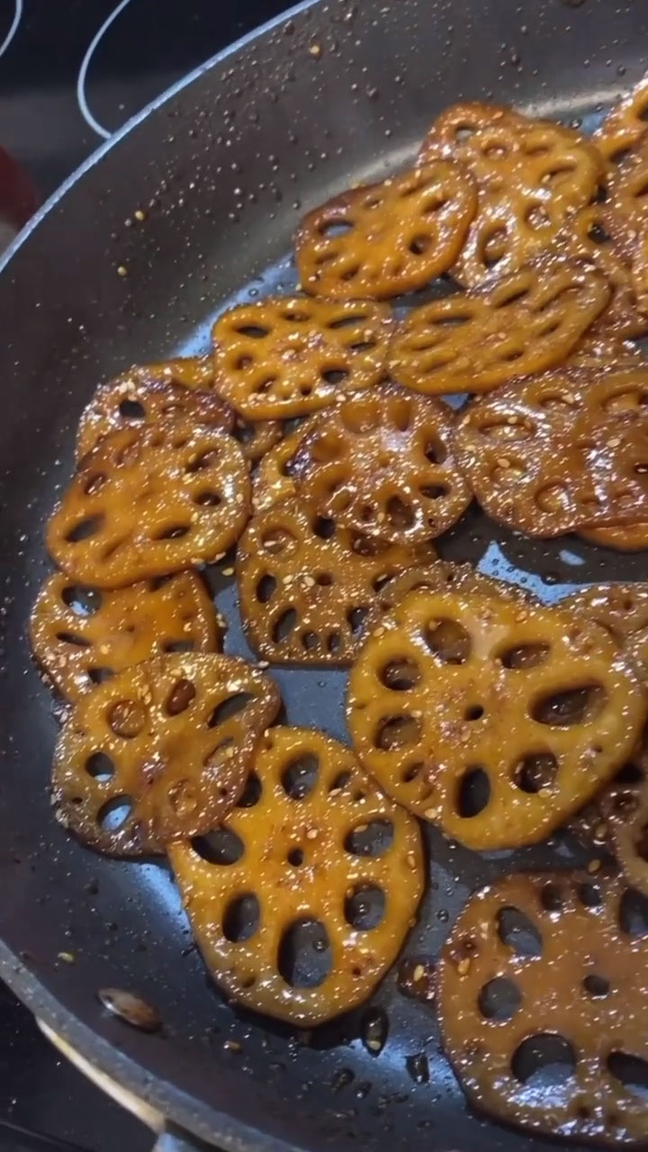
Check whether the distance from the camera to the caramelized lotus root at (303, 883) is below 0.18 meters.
No.
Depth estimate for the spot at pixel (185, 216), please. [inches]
I'd estimate 17.3 inches.
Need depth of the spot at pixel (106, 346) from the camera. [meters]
Somewhere near 0.433 meters.
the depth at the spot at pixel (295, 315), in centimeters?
40.9 centimeters, roughly.
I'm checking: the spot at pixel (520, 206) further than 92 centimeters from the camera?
No.
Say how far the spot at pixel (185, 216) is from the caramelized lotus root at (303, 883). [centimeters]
Straight line: 18.9 centimeters.
